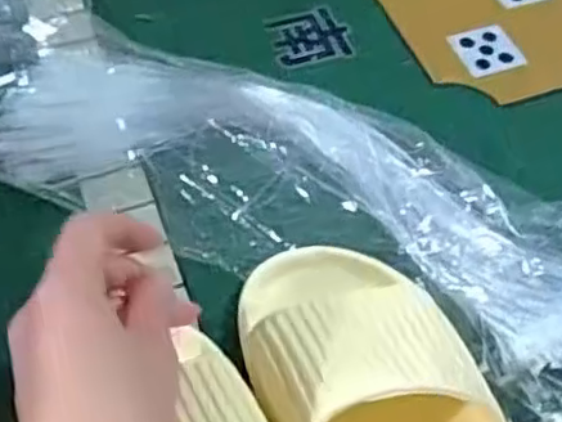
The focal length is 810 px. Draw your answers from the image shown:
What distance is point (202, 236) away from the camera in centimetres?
47.0

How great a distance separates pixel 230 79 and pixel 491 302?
221 millimetres

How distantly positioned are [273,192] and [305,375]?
0.156m

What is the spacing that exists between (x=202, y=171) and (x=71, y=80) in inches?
4.17

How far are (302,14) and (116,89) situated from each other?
0.157 metres

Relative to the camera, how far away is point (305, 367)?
35.5 cm

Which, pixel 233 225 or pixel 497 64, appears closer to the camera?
pixel 233 225

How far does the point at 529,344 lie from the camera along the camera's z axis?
399mm

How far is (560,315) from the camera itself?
409mm

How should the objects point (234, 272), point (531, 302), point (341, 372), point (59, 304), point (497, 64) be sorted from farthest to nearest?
point (497, 64), point (234, 272), point (531, 302), point (341, 372), point (59, 304)

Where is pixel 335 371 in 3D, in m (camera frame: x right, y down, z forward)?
(0.023, 0.069, 0.349)

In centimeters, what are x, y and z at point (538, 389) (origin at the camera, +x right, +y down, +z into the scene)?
(13.0, 9.0, 40.3)

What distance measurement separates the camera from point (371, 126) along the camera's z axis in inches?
19.49

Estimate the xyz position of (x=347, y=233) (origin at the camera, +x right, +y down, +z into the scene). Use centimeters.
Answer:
(3.9, 1.3, 46.5)

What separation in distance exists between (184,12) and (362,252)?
25.6 cm

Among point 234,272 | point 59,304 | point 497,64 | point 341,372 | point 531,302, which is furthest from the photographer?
point 497,64

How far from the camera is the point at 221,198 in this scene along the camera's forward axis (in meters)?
0.482

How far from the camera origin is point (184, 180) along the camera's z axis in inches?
19.12

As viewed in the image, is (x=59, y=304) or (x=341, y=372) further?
(x=341, y=372)

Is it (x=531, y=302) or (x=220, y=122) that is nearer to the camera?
(x=531, y=302)

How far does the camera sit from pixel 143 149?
0.495 meters

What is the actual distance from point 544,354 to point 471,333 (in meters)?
0.042

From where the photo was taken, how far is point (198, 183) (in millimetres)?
486
